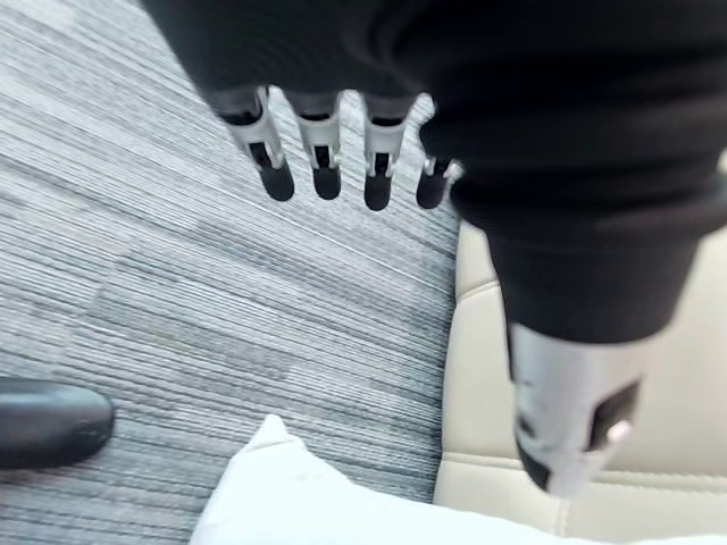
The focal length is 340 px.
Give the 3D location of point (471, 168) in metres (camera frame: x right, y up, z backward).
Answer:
(0.018, 0.020, -0.061)

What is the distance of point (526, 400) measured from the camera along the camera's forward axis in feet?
0.220

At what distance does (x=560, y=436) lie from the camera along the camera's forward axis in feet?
0.221

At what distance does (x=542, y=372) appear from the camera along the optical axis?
0.199ft

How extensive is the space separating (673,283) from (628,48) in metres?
0.037

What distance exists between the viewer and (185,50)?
6.9cm

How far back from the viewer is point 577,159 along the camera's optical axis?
48 mm

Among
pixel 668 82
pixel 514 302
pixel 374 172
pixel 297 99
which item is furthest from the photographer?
pixel 374 172

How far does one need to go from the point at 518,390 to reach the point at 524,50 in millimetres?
59

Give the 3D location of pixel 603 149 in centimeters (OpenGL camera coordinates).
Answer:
(3.1, 1.8, -4.7)

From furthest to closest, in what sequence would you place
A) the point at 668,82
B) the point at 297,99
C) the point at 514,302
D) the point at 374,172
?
the point at 374,172
the point at 297,99
the point at 514,302
the point at 668,82

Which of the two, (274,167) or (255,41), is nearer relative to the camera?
(255,41)

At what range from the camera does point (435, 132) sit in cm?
6.2

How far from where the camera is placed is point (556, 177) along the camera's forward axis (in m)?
0.051

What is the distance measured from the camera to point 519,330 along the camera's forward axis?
0.204 feet

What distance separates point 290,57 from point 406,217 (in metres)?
0.551

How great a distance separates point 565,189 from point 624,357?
1.13 inches

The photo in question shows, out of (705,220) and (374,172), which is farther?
(374,172)

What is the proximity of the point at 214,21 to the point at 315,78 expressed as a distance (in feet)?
0.062

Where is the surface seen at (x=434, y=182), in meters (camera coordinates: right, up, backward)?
(0.031, 0.051, -0.173)

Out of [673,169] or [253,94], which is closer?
[673,169]

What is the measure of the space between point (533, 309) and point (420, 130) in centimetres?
4.1

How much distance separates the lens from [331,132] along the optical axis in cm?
14.5
